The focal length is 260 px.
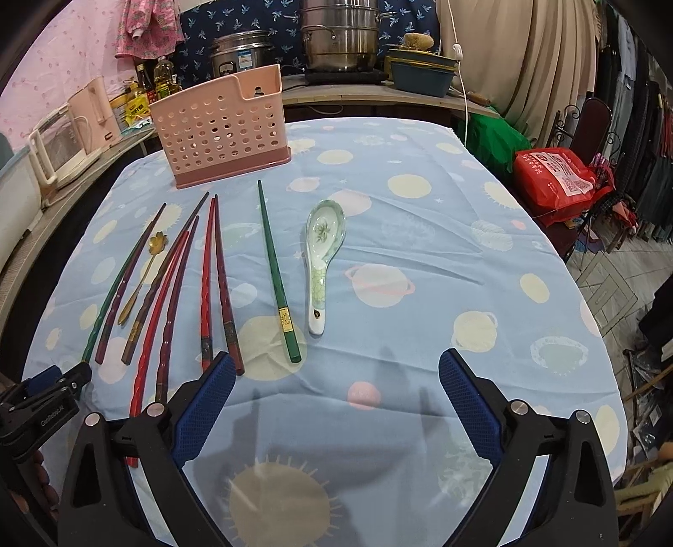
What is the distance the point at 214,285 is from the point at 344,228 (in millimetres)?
126

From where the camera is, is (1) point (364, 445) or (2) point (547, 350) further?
(2) point (547, 350)

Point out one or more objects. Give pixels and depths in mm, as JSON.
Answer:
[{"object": "pink holder", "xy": [221, 128], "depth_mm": 275}, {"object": "ceramic spoon", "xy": [322, 257], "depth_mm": 216}]

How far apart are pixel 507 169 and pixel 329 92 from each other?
2.241 ft

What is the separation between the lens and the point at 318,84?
27.10 inches

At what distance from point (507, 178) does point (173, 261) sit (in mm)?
1058

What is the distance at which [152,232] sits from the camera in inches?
10.41

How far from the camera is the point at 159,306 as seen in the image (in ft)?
0.618

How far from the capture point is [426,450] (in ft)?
0.400

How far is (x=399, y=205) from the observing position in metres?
0.262

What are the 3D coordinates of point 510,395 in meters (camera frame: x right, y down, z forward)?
(0.116, 0.076, 0.136)

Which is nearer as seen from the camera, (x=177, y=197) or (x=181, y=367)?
(x=181, y=367)

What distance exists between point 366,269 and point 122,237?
1.085ft

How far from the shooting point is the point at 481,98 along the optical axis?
0.604 metres

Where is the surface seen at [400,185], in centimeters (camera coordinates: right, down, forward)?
(7.3, -11.4, 28.7)

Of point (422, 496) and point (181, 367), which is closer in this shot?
point (422, 496)

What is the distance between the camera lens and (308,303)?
190 mm

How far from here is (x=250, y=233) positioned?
9.61 inches
